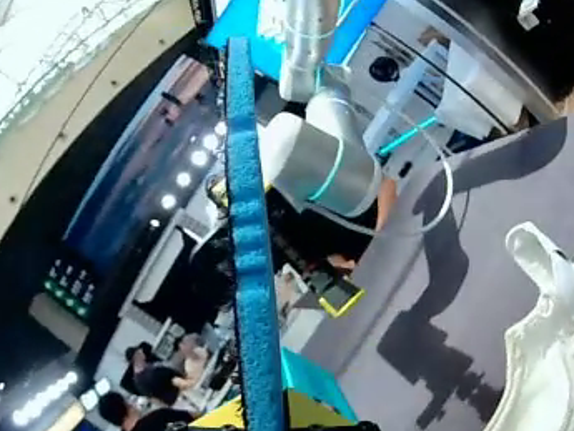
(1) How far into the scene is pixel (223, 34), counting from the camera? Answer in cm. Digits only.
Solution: 158.5
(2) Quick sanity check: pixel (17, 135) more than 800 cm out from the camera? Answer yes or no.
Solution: No
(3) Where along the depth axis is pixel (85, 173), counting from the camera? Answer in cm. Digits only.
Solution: 552.3
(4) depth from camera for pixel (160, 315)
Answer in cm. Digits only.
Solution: 599.1
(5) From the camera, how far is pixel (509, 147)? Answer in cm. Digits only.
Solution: 60.2
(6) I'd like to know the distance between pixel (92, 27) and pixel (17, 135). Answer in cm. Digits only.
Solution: 211.8
